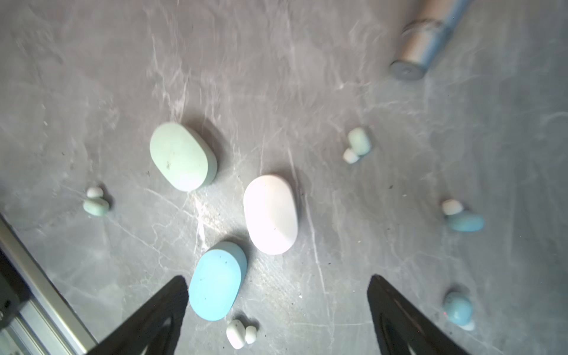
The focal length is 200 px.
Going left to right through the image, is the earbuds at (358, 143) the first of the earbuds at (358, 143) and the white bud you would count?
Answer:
no
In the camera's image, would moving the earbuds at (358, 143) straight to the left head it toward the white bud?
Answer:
yes
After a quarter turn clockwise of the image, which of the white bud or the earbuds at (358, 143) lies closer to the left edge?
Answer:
the white bud
